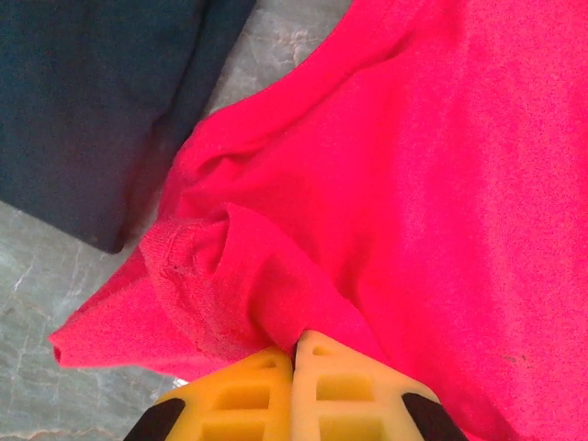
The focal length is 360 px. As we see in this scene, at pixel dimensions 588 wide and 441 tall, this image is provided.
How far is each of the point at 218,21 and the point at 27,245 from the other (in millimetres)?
149

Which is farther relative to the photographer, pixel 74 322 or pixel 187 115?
pixel 187 115

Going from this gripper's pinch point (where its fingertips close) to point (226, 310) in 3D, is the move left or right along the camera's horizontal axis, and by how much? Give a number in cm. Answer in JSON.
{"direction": "left", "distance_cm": 1.9}

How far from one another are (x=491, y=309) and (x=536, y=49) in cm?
14.3

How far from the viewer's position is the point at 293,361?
0.08 metres

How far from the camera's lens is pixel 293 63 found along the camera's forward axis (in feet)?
0.62

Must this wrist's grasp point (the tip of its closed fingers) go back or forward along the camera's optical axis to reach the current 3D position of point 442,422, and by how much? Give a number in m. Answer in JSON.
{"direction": "back", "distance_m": 0.038}

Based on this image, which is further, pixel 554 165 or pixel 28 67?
pixel 554 165

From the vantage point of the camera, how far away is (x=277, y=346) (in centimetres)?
8.7

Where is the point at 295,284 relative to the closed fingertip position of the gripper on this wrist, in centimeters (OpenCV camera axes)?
(0.0, -1.7, 0.8)

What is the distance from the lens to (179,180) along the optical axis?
173mm

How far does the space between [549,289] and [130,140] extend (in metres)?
0.23

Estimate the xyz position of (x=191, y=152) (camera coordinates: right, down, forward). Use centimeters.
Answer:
(-4.7, -3.3, 17.3)

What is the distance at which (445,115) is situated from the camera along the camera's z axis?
0.610 ft

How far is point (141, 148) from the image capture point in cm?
16.3

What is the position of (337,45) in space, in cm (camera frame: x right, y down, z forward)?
(2.4, -8.7, 17.9)

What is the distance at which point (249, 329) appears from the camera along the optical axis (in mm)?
101

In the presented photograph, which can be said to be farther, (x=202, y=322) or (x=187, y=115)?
(x=187, y=115)

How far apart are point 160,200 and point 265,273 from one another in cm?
10.2

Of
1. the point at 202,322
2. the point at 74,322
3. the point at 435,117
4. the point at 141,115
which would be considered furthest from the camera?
the point at 435,117

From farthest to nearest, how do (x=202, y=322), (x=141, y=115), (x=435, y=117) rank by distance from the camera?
(x=435, y=117), (x=141, y=115), (x=202, y=322)

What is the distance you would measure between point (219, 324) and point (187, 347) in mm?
36

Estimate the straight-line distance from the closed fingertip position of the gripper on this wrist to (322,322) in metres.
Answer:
0.01

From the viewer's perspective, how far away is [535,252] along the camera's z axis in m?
0.20

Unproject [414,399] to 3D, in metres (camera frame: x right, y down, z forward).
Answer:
(0.022, 0.031, 0.062)

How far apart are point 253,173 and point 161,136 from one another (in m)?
0.05

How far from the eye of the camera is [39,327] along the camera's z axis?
190 millimetres
